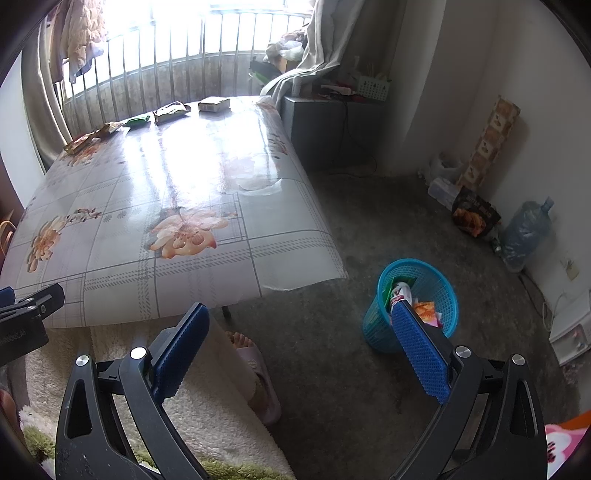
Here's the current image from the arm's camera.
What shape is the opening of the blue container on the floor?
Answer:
Round
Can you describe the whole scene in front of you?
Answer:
I see a room with a grey floor and a table covered by a glossy, flower-patterned cloth, with a few small items along its far edge. A blue basket holding wrappers stands on the floor to the right, and a large clear bluish bottle is near the wall. Someone's foot in a sandal is visible beside the table, and bright light comes in past a railing at the back.
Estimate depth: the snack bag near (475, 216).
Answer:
37.3 in
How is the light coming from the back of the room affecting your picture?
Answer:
It's overexposed there, with glare on the table
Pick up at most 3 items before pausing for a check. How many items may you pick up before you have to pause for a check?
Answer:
I may pick up at most 3 items before pausing.
